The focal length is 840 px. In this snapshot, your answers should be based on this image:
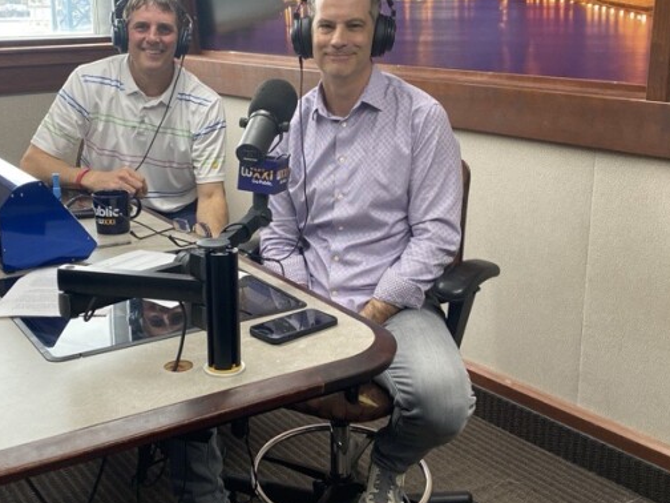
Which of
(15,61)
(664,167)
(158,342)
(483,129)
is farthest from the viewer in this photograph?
(15,61)

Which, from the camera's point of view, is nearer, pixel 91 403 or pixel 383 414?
pixel 91 403

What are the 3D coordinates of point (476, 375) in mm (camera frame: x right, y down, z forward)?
(430, 379, 2633)

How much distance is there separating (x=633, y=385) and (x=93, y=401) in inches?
61.9

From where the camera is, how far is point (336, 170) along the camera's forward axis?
198 centimetres

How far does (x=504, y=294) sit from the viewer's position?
253 centimetres

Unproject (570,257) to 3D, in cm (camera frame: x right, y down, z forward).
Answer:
(63, 1, 232)

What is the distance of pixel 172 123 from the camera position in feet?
8.40

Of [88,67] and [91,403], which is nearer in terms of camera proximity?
[91,403]

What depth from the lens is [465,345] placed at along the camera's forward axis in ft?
8.86

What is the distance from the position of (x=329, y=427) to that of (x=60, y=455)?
1.37 m

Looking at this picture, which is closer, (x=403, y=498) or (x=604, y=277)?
(x=403, y=498)

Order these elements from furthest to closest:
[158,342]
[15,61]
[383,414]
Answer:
[15,61] → [383,414] → [158,342]

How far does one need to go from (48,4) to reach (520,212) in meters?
2.58

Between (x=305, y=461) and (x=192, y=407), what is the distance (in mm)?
1295

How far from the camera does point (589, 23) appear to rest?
7.28 ft

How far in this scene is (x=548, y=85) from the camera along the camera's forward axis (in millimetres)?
2346

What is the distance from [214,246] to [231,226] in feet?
0.57

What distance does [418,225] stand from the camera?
191 centimetres

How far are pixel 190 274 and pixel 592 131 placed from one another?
1301mm

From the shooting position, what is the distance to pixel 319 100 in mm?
2018

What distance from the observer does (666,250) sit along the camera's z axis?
210cm

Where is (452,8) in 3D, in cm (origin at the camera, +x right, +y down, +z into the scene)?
(36, -74, 257)
